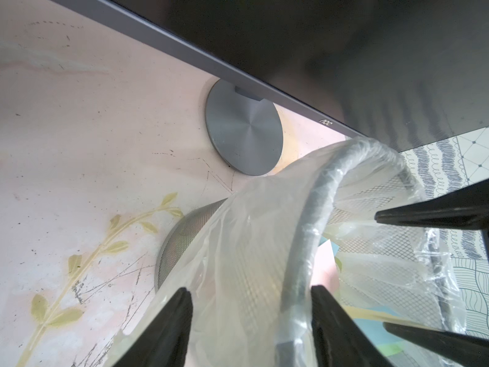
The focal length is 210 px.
> For alignment with the black monitor located at (412, 72), would you move the gripper left or right?
(1) right
(2) left
(1)
> How far does the TCP still need to travel forward to reach the level of the black monitor located at (412, 72)?
(1) 0.081m
(2) 0.168m
(2)
> how far up or down should you move the gripper, in its own frame, to line up on the black monitor located at (412, 72)?
(1) 0.085m up
(2) 0.085m down
(1)
